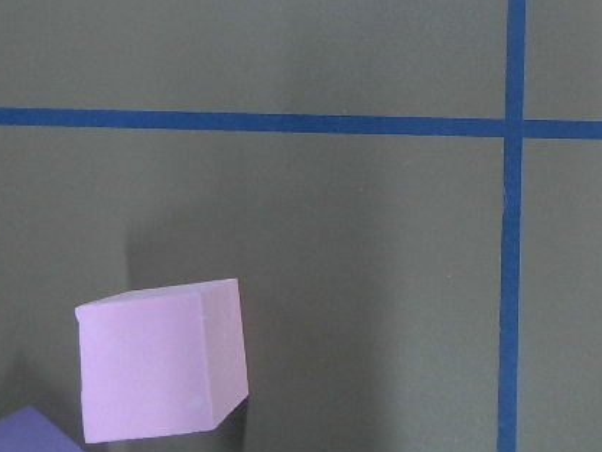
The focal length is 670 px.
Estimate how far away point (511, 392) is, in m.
0.359
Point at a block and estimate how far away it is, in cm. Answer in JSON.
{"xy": [160, 348], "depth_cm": 30.4}
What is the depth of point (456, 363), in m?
0.361
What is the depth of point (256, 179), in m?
0.370
